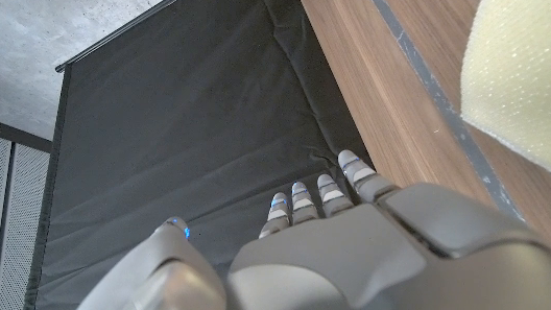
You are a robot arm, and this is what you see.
I'm trying to figure out if the sponge at x=534, y=74 or the spot at x=444, y=139 is closer to the camera. Which? Tell me briefly.
=> The closer one is the sponge at x=534, y=74.
What is the distance between the camera and the spot at x=229, y=98? Tell me briefly.
=> It's 60.1 centimeters away.
What depth would a depth sensor at the camera report for the spot at x=256, y=233? Tell me briefly.
=> Maybe 45.5 centimeters.
If you stretched a string from the sponge at x=534, y=74 straight to the spot at x=444, y=139, how long would it be? Tell me briefly.
=> That's roughly 13.0 centimeters.
What's the depth of the spot at x=26, y=110 in this frame? Tell me briefly.
=> 112.4 centimeters, roughly.
Okay, the spot at x=12, y=269 versus the spot at x=247, y=106: which one's closer to the camera? Tell me briefly.
=> The spot at x=247, y=106 sits closer.
What's the depth of the spot at x=34, y=102 in this frame? Tell me briefly.
=> Approximately 109.7 centimeters.
